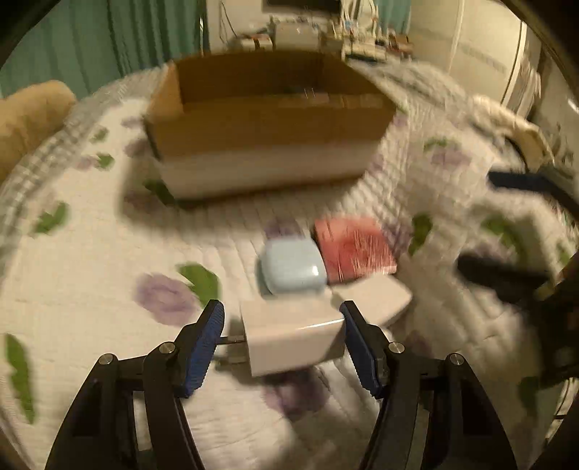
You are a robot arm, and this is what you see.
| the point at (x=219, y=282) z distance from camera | 16 cm |
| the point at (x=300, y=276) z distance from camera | 16 cm |
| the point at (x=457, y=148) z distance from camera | 17 cm |
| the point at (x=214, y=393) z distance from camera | 9 cm |
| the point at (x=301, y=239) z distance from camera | 19 cm |
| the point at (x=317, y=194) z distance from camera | 23 cm |
